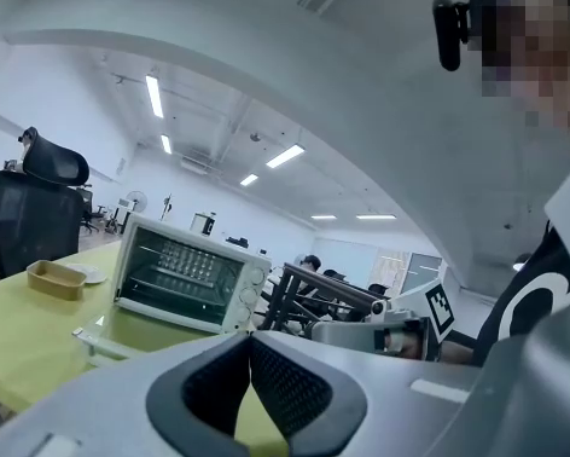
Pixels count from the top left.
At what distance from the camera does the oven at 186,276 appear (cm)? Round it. 63 centimeters.
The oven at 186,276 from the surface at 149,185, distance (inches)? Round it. 228 inches.
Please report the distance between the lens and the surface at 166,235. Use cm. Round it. 41 centimeters.
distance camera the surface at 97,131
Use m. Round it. 2.39 meters.
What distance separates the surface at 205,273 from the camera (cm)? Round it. 67 centimeters.
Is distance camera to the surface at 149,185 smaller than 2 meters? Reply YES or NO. NO.
